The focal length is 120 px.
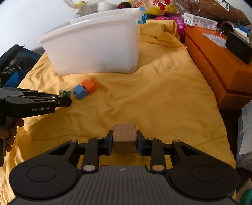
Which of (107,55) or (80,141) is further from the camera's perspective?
(107,55)

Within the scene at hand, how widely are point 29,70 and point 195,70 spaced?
3.585ft

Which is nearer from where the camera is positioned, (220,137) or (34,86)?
(220,137)

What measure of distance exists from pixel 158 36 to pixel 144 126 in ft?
0.98

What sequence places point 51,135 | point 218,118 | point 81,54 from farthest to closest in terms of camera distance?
point 81,54 → point 51,135 → point 218,118

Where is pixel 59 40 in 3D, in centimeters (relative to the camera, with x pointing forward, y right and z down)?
(21.0, -15.3, -15.3)

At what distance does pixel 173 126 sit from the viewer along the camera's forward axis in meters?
0.17

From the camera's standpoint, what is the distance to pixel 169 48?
325mm

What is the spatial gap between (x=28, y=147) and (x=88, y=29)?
269mm

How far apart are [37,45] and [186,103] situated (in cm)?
123.1

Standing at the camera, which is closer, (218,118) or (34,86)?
(218,118)

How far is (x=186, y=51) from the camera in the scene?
0.30m

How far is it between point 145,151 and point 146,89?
15.0 centimetres

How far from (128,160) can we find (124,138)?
0.151ft

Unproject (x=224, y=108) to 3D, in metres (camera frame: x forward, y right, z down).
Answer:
(0.176, 0.202, 0.005)

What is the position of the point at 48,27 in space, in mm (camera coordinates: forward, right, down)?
(631, -613, -631)

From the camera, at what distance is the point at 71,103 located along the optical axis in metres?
0.23

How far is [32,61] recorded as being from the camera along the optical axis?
696 mm

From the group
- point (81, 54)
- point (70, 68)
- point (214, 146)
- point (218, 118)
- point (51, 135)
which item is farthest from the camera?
point (70, 68)

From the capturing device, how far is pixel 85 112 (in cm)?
21.2

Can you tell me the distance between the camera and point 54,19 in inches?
22.90

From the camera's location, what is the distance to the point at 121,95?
227mm

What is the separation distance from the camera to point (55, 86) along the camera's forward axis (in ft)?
0.90
